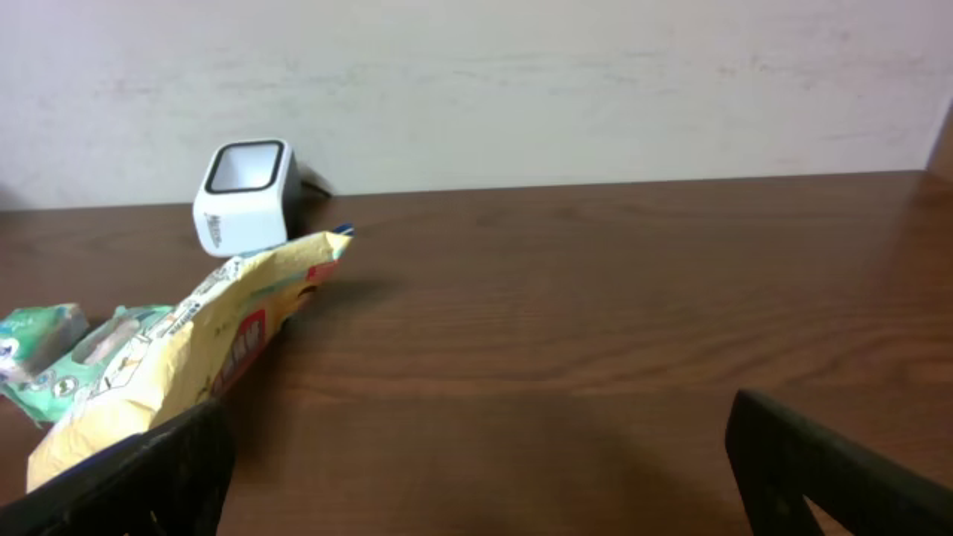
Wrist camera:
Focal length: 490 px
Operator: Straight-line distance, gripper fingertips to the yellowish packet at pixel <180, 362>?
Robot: Around 20.4 cm
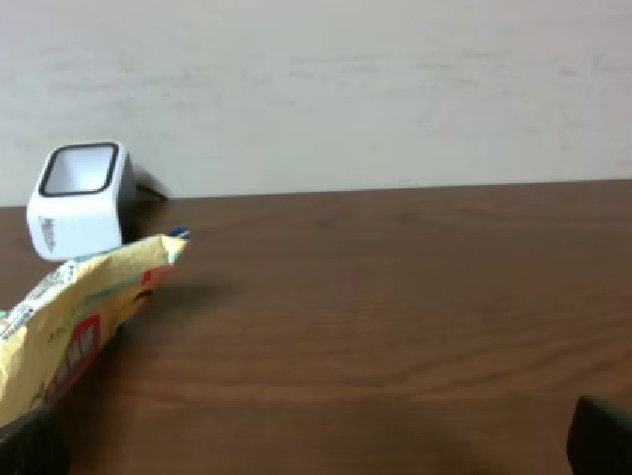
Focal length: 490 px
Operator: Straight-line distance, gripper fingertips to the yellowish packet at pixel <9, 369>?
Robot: Around 20.2 cm
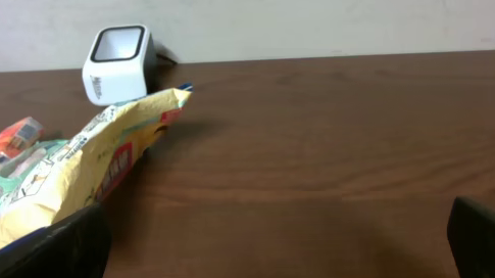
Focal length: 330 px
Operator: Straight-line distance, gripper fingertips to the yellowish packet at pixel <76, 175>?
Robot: Around 20.7 cm
